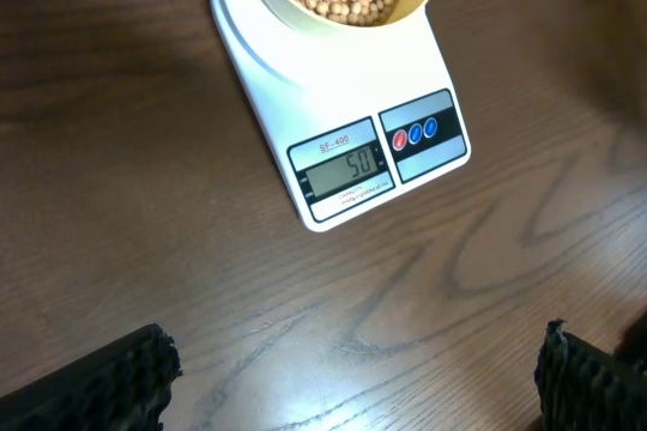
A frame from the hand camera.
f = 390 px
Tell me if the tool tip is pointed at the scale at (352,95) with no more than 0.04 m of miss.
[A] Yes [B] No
[A]
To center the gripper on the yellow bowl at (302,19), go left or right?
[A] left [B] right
[A]
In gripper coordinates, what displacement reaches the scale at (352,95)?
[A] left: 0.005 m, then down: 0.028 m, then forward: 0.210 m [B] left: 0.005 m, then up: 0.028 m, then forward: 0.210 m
[B]
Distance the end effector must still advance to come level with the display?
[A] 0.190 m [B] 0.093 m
[A]
